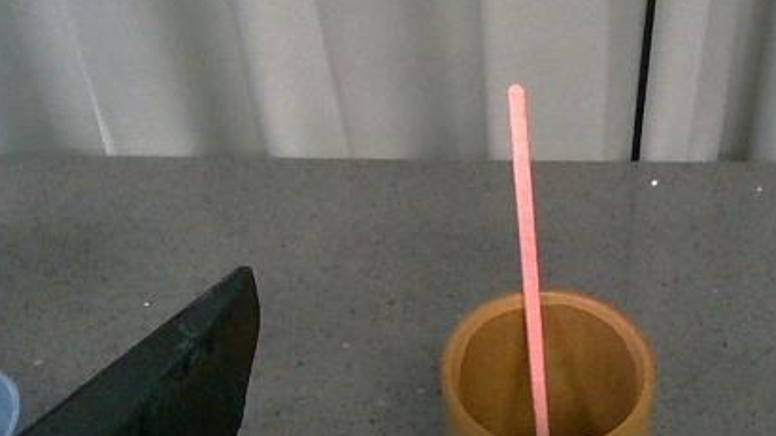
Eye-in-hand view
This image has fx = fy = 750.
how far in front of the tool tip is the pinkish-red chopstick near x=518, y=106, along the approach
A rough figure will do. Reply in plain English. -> Moving straight along its axis, the tool tip reaches the level of the pinkish-red chopstick near x=518, y=106 after 0.19 meters.
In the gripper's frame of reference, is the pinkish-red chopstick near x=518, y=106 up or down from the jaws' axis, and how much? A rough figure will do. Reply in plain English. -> The up/down move of the end effector in its own frame that lines it up with the pinkish-red chopstick near x=518, y=106 is 0.08 meters down.
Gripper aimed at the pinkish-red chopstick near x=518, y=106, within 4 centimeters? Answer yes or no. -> no
